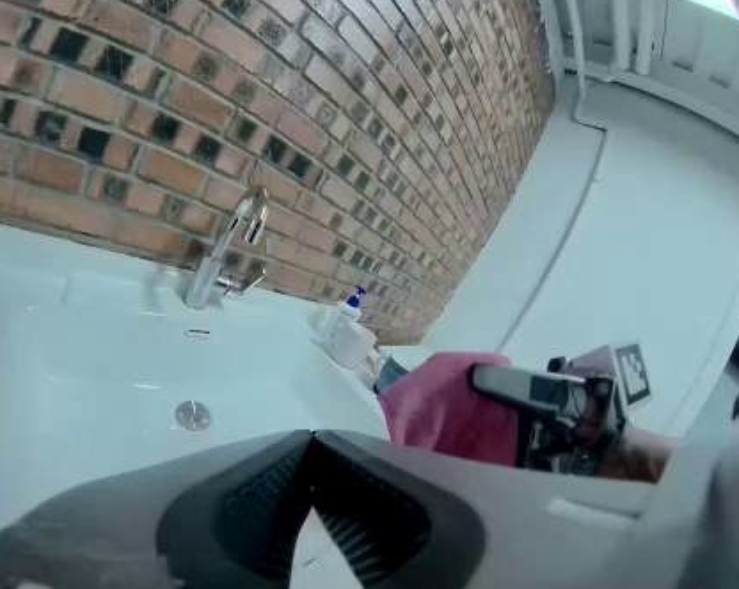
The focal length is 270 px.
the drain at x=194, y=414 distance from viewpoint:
28.3cm.
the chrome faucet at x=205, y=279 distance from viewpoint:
42.6cm.
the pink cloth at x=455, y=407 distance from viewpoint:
22.4cm.
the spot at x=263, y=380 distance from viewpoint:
42.8cm.
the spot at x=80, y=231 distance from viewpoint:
27.8cm.
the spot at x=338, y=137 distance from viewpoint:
54.9cm.
